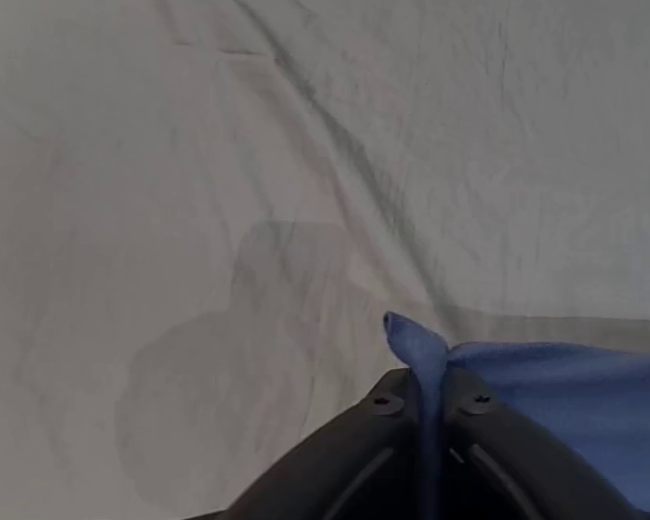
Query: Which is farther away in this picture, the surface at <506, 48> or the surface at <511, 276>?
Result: The surface at <506, 48>
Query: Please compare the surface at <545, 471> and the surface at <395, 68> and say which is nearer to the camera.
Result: The surface at <545, 471>
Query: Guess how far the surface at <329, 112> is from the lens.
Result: About 25.7 centimeters
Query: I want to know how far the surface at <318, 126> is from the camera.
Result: About 25.4 centimeters
